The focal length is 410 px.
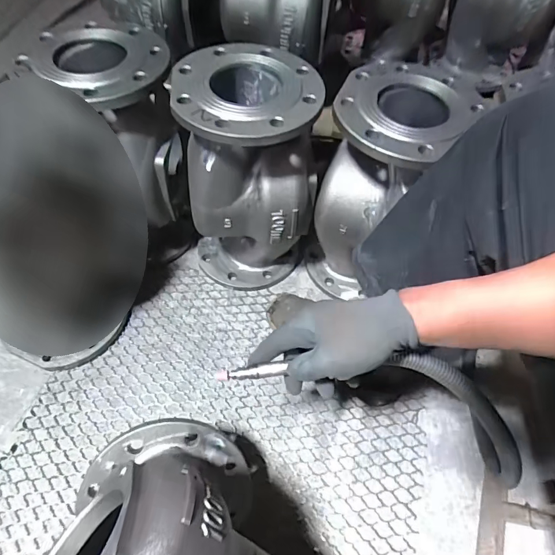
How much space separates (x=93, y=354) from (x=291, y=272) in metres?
0.391

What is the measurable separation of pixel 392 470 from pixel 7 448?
594mm

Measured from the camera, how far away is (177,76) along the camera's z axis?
0.566m

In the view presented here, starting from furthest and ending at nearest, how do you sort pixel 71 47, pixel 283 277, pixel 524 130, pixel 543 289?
pixel 283 277, pixel 71 47, pixel 524 130, pixel 543 289

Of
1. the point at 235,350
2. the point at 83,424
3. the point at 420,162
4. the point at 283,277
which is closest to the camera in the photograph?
the point at 420,162

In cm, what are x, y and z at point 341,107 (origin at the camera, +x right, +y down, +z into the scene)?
(8.6, -23.0, 55.1)

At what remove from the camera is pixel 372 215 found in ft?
2.076

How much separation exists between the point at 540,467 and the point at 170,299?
69.7 cm

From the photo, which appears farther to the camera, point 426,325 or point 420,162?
point 420,162

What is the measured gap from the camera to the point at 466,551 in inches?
23.20

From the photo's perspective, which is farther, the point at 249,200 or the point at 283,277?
the point at 283,277

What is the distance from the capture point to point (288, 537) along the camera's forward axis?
0.577 metres

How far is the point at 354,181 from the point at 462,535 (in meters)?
0.551

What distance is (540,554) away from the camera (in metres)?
0.595

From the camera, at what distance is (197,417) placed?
26.40 inches

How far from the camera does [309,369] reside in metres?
0.392

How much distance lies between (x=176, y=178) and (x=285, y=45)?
0.324 metres

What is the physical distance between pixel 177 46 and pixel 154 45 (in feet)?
0.714

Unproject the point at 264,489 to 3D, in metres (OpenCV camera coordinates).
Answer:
(-0.020, 0.318, 0.613)

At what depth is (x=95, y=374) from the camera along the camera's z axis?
27.30 inches

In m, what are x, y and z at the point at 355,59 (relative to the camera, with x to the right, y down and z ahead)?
(0.204, -0.569, 1.064)

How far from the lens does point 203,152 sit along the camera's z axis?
1.896ft

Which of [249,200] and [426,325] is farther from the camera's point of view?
[249,200]
